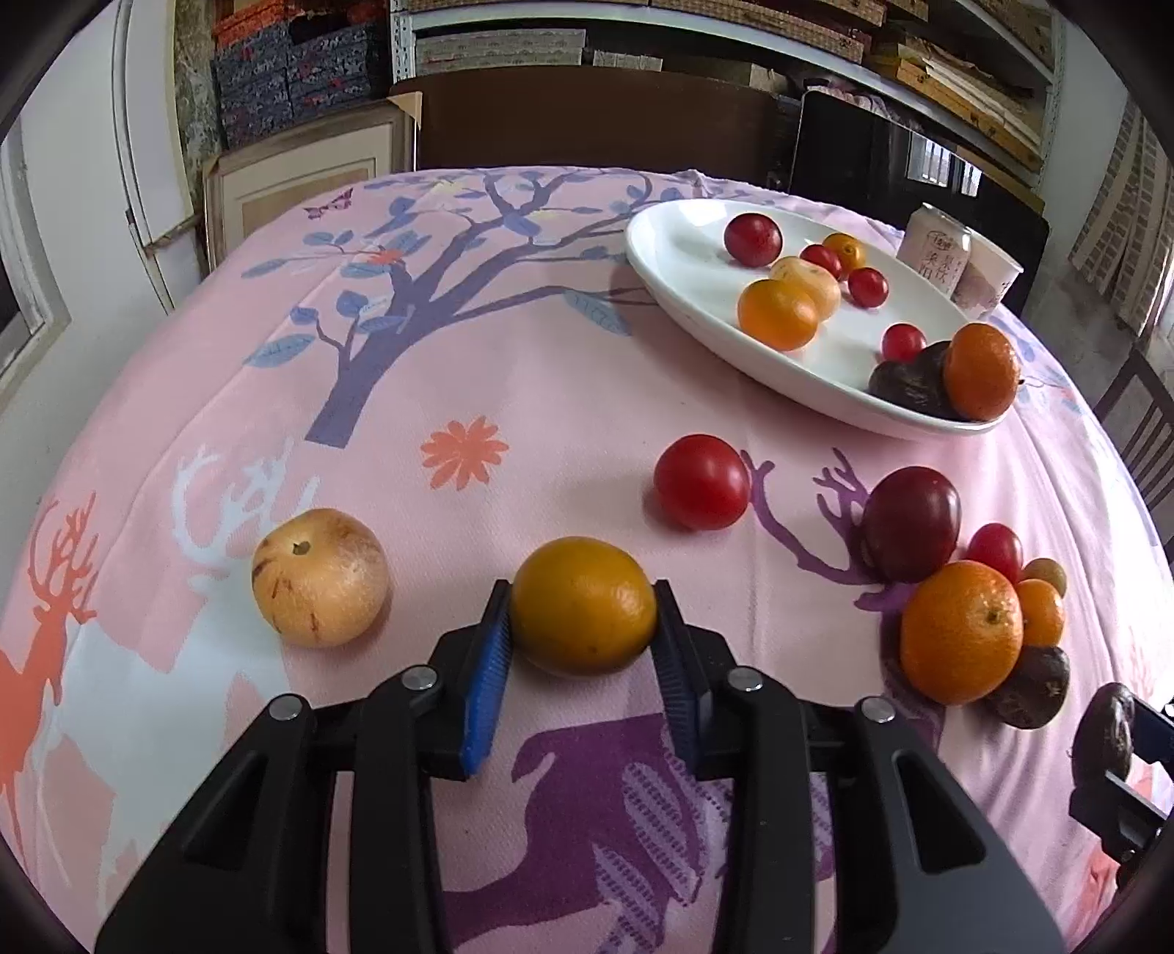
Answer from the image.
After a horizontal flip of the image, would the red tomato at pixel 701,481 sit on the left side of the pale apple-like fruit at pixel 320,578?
Yes
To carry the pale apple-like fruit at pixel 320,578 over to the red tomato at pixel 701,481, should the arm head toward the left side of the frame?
No
